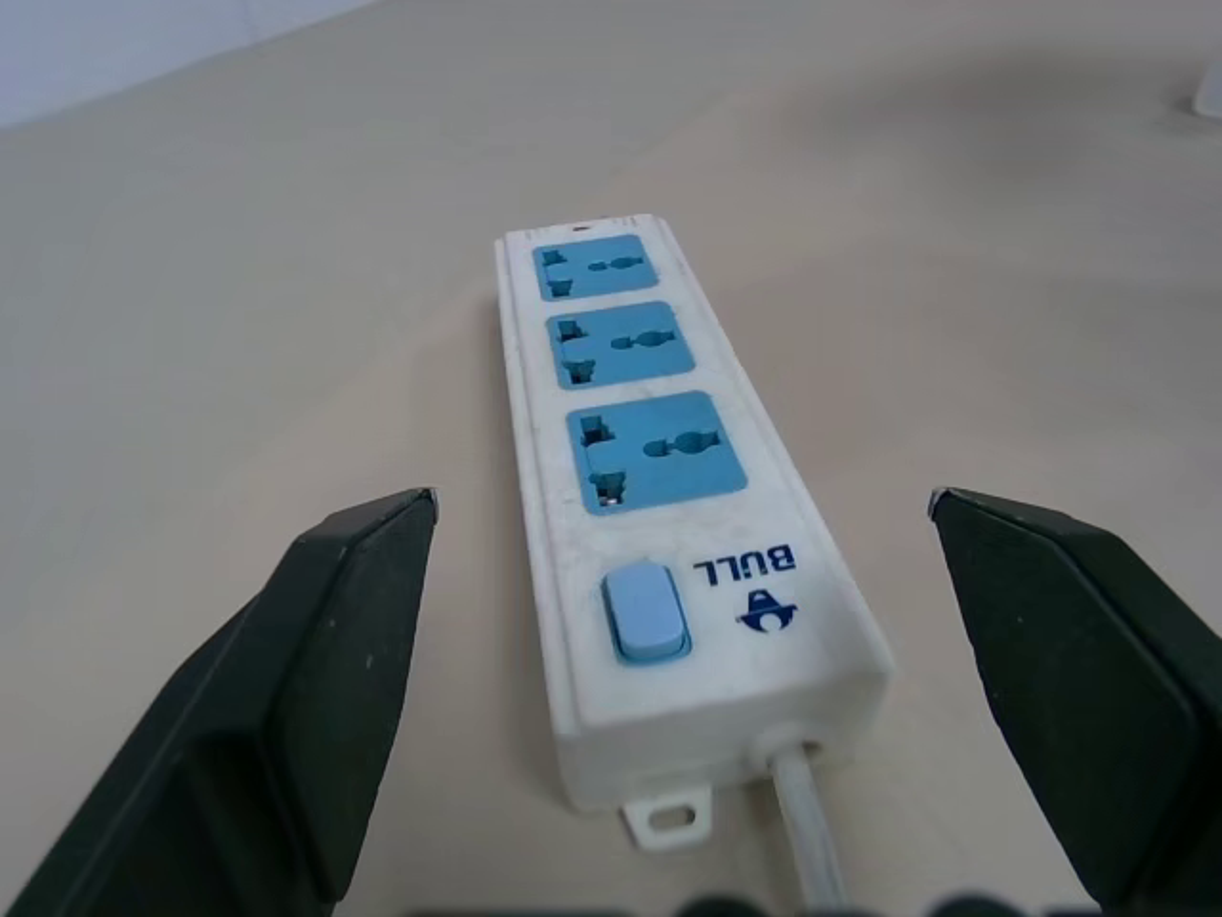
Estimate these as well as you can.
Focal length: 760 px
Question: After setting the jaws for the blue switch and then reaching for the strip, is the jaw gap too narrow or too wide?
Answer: too narrow

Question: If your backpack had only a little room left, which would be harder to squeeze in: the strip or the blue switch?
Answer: the strip

